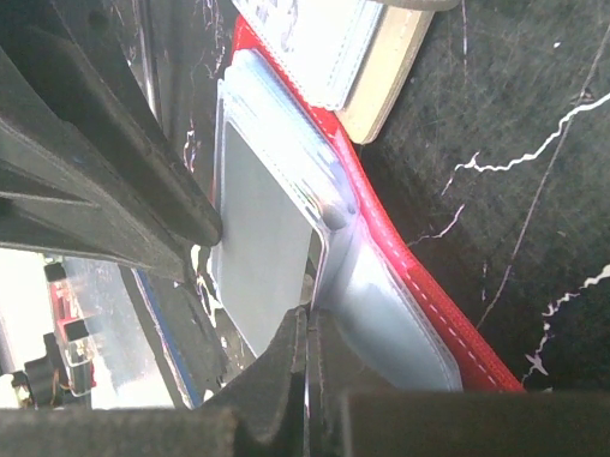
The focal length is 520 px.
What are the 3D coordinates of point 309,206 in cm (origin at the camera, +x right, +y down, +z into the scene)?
(0.1, -0.6, 13.8)

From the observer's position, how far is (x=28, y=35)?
0.160 meters

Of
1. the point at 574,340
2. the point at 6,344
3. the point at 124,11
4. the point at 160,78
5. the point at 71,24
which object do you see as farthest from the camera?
the point at 6,344

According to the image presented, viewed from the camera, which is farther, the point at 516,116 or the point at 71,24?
the point at 71,24

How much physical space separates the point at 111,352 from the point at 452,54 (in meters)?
0.613

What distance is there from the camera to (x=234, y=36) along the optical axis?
17.1cm

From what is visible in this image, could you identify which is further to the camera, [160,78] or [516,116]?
[160,78]

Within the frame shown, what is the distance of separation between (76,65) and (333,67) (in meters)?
0.088

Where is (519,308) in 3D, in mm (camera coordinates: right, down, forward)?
(45, 17, 108)

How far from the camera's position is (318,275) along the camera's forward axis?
0.460 ft

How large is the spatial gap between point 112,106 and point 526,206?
0.425ft

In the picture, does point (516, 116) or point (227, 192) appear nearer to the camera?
point (516, 116)

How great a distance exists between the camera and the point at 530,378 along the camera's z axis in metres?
0.109

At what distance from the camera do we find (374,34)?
11.7 cm

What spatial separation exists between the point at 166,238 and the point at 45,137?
4.5 cm

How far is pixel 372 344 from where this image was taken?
0.133 meters

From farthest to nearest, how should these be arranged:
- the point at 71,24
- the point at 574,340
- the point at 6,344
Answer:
the point at 6,344
the point at 71,24
the point at 574,340

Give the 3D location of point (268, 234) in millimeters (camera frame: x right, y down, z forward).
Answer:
(-11, 2, 164)

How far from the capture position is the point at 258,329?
19.0 centimetres

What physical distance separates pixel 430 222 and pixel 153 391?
39.9cm

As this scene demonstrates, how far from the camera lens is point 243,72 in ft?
0.507

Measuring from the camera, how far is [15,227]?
0.181 m

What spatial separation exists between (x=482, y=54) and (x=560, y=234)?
0.124 ft
